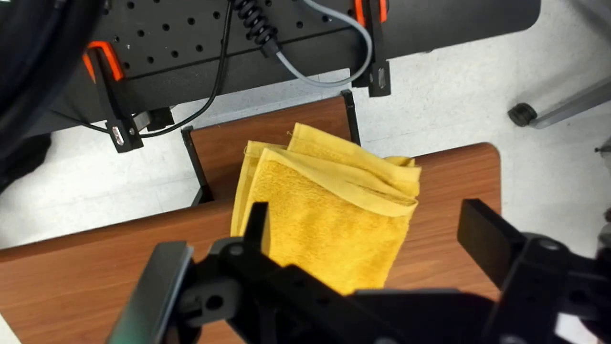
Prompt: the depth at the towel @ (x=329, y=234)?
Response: In this image, the depth of the towel @ (x=329, y=234) is roughly 35.6 centimeters.

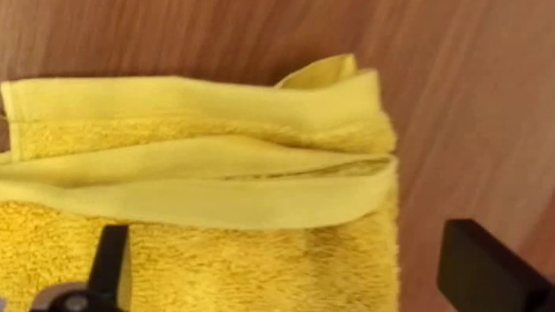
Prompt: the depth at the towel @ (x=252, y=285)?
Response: In this image, the depth of the towel @ (x=252, y=285) is roughly 21.0 centimeters.

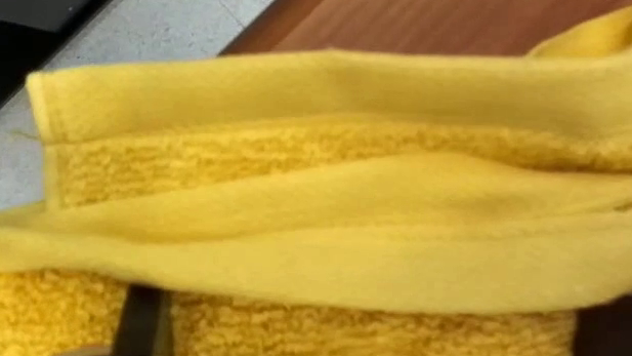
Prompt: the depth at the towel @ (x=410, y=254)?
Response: In this image, the depth of the towel @ (x=410, y=254) is roughly 14.2 centimeters.

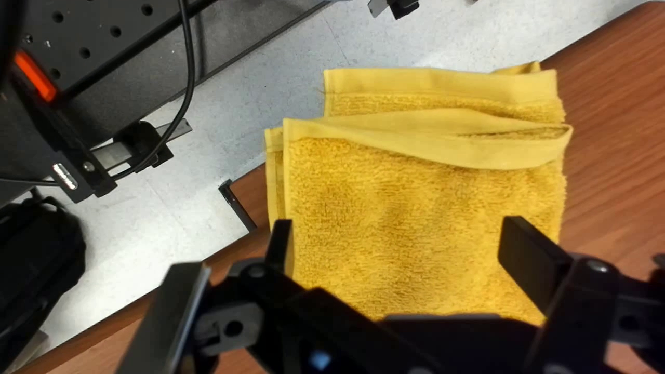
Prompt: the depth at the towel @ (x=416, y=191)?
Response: In this image, the depth of the towel @ (x=416, y=191) is roughly 21.9 centimeters.

